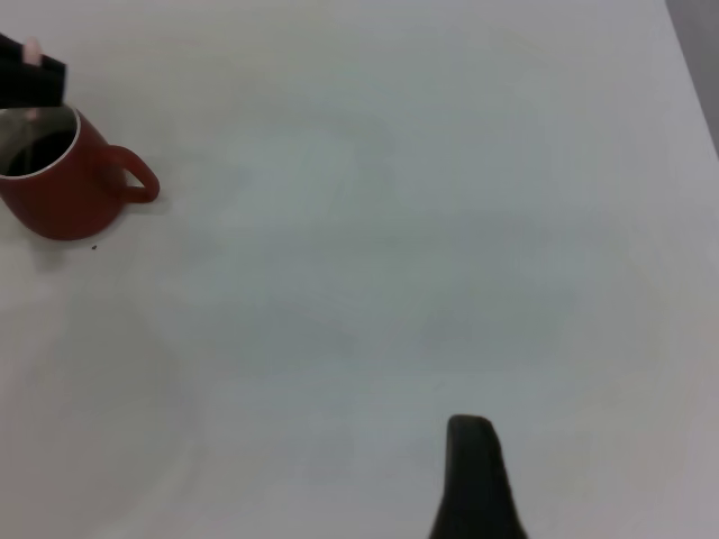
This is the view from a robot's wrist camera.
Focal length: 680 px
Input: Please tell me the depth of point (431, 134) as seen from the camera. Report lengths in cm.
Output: I'd say 62.7 centimetres.
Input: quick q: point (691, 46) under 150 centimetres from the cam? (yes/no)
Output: yes
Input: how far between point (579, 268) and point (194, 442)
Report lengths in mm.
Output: Just about 324 millimetres.
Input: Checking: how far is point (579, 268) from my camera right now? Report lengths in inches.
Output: About 21.6 inches.
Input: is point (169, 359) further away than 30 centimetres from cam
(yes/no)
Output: yes
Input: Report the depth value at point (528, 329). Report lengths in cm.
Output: That's 52.4 centimetres.
